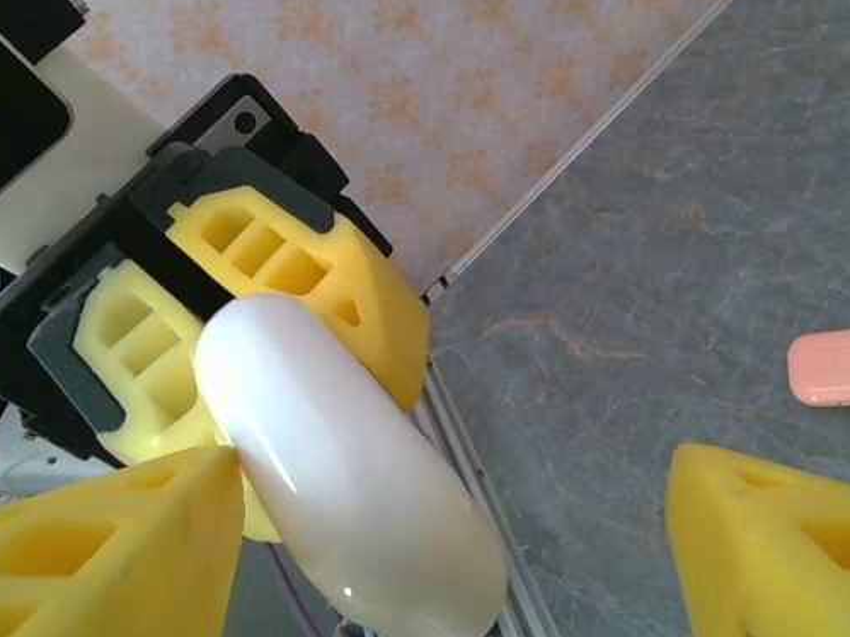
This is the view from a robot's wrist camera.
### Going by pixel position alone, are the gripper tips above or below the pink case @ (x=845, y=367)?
below

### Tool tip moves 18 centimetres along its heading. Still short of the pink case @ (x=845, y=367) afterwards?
yes

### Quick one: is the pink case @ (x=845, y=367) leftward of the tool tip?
no

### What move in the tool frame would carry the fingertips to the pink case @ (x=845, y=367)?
22.6 centimetres right / 16.8 centimetres down / 23.9 centimetres forward

